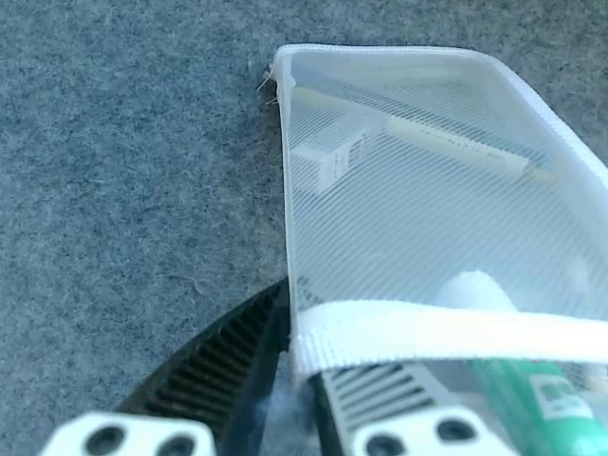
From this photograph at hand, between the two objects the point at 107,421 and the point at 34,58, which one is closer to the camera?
the point at 107,421

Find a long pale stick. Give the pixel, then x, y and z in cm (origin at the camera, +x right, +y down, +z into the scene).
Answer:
(457,144), at (8.3, -4.5, 24.2)

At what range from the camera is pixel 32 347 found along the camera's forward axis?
24.0 cm

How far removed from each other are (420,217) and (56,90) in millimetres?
218

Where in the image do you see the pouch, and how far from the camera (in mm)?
(435,220), 231 mm

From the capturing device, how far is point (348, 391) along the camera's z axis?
8.7cm

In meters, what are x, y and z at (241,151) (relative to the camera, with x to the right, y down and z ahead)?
(-0.036, -0.044, 0.258)

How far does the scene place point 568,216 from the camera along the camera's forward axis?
0.224 m

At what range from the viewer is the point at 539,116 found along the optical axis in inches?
9.33

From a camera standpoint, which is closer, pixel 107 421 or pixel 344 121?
pixel 107 421

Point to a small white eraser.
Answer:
[329, 155]

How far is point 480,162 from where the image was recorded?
0.780 ft

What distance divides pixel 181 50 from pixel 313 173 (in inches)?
4.32

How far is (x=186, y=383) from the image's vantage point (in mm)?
91

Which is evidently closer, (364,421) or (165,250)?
(364,421)

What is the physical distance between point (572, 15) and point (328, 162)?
18.6 cm

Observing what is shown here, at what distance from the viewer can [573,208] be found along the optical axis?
0.224 m

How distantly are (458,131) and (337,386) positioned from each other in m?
0.194

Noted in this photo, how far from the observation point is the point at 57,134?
0.836 ft

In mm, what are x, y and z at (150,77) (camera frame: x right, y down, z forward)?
(-90, -88, 262)
